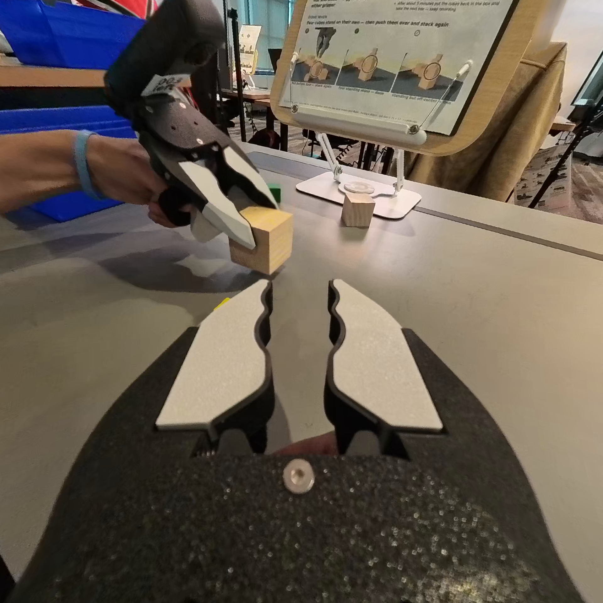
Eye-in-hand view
Query: depth from camera for point column 314, row 156
Answer in centimetres.
Result: 340.0
Query: depth from camera for point column 427, row 63
Answer in centimetres.
Result: 32.9
Query: depth from camera for point column 465, row 279
Answer in centimetres.
Result: 31.5
Query: depth from camera for point column 585, row 27
Answer in centimetres.
Result: 362.9
Query: depth from camera for point column 584, row 47
Answer in centimetres.
Result: 369.0
Query: depth from camera for point column 584, row 586
Answer in centimetres.
Result: 12.5
